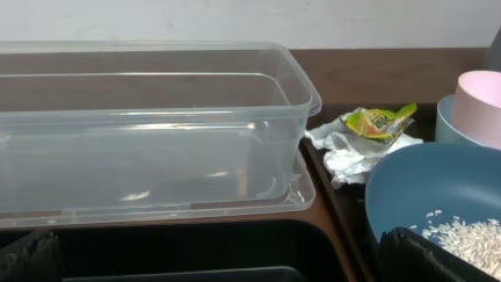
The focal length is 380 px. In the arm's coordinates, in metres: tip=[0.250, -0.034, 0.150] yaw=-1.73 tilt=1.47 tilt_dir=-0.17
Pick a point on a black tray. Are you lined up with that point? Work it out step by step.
Black tray: pixel (136, 253)
Where the gripper would land if lowered straight down: below the picture
Error right in the picture ~ -0.047 m
Error up in the picture ~ 0.106 m
Picture right, in the arm's axes = (cos(yaw), sin(yaw)) = (cos(-1.73), sin(-1.73)) = (-0.159, -0.987)
Picture up, in the arm's axes = (-sin(yaw), cos(yaw)) = (0.987, -0.159)
Move = error right * picture right + error up * picture up = -0.047 * (-0.159, -0.987) + 0.106 * (0.987, -0.159) = (0.112, 0.030) m
Goal = tip + move = (0.250, -0.034) + (0.112, 0.030) = (0.362, -0.004) m
Distance to move = sqrt(0.112**2 + 0.030**2) = 0.116 m
Lined up (within 0.02 m)? 0.116 >= 0.02, so no
